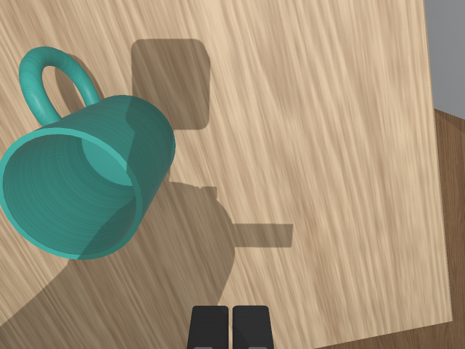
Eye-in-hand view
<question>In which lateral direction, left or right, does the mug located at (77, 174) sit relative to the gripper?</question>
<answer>Left for the mug located at (77, 174).</answer>
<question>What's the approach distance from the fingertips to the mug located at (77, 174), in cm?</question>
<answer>Estimated 14.9 cm.</answer>
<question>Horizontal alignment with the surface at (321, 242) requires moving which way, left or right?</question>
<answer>Looks like right.</answer>
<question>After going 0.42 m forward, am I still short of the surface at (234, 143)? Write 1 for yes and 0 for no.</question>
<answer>0</answer>
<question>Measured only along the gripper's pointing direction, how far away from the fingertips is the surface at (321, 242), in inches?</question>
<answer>The surface at (321, 242) is 6.7 in ahead.</answer>
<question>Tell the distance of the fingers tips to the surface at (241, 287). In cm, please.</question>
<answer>That's about 21.7 cm.</answer>
